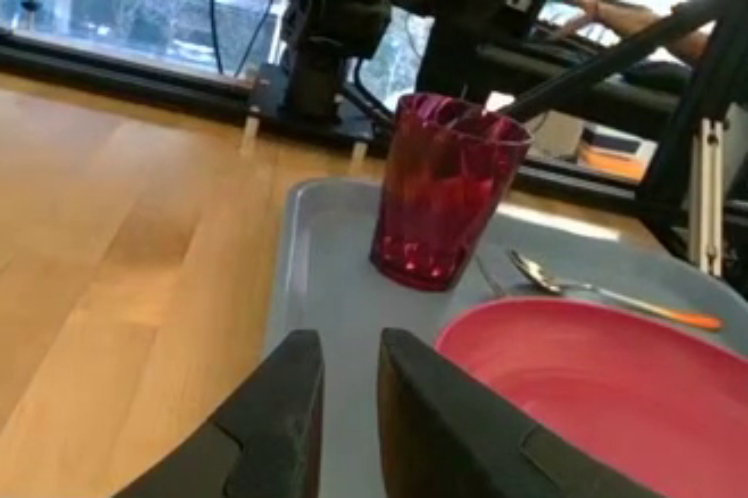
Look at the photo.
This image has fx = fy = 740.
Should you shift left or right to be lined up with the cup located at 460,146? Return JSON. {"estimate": "right"}
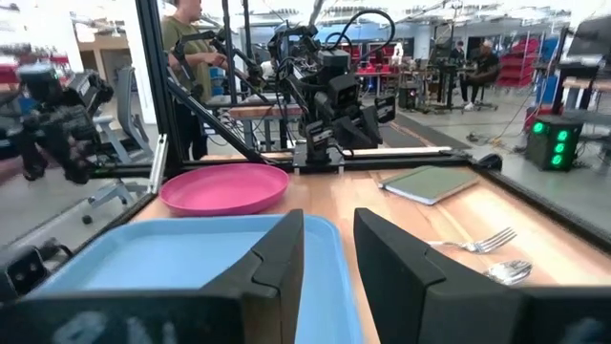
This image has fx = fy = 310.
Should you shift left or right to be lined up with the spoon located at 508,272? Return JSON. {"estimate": "right"}
